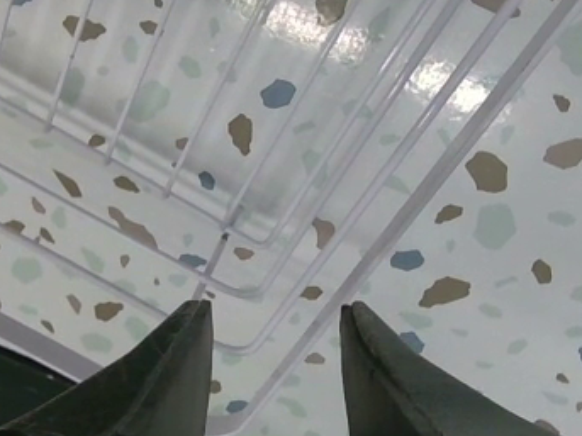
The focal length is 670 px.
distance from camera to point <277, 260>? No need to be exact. 33 centimetres
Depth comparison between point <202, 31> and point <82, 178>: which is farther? Point <82, 178>
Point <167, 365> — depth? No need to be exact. 10 centimetres
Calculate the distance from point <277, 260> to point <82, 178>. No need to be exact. 11 centimetres
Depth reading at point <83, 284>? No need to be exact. 37 centimetres
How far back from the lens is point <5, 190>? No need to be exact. 34 centimetres
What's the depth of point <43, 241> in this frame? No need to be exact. 36 centimetres
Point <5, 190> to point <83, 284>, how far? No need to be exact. 7 centimetres
